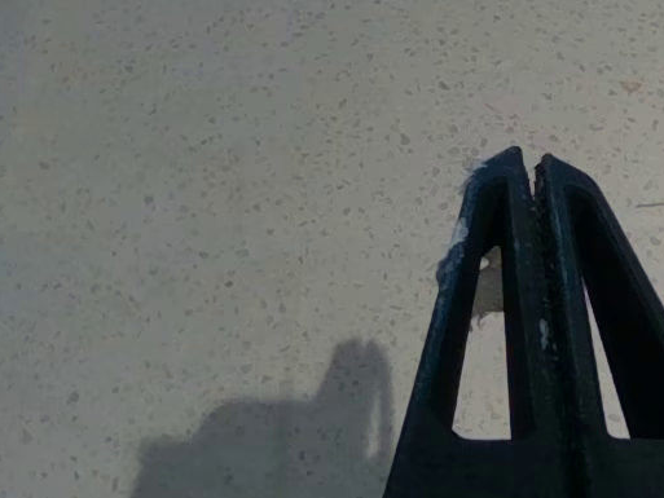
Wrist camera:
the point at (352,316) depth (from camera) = 34.4cm
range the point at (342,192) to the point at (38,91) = 15.6cm
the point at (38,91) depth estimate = 41.1cm
